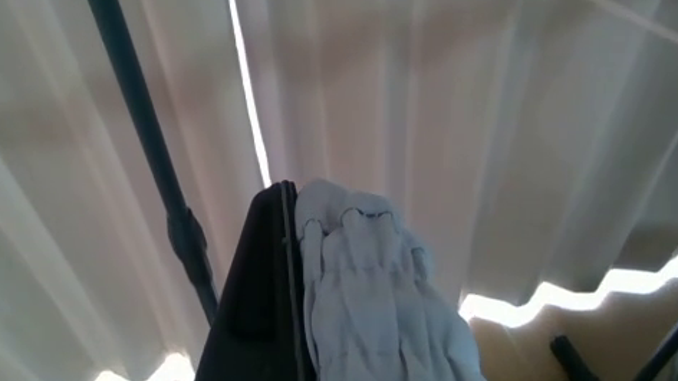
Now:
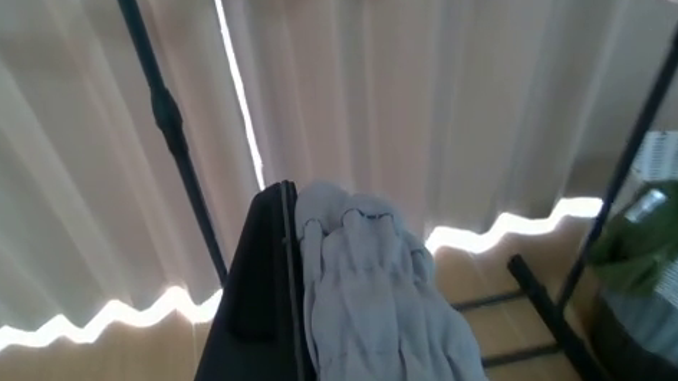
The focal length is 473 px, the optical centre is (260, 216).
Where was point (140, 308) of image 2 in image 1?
[136, 380]
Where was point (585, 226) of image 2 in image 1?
[636, 306]
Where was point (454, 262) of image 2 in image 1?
[489, 338]
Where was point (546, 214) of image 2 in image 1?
[592, 288]
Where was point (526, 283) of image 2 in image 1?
[574, 371]
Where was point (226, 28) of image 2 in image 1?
[251, 96]
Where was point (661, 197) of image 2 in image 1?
out of view
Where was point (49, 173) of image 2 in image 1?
[35, 251]
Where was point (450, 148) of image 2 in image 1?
[495, 223]
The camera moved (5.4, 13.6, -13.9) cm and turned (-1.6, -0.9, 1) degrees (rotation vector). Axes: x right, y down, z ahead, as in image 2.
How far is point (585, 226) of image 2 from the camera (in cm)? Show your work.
Same point in image 1: (636, 306)
Lens distortion: too large to triangulate
Depth ≈ 126.4 cm
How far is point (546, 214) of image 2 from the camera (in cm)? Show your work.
Same point in image 1: (592, 288)
Lens distortion: small
Without the rotation = (592, 288) rotated by (1.6, 0.9, -1) degrees = (603, 269)
Shift in x = 603 - 546 = 57 px
Pixels from centre = 603 - 260 = 343 px
Depth = (focal length * move right - pixels from centre * move ahead) / shift = (473 * 5.4 - 343 * (-13.9)) / 57 = (2554.2 - (-4767.7)) / 57 = 7321.9 / 57 = 128.5 cm
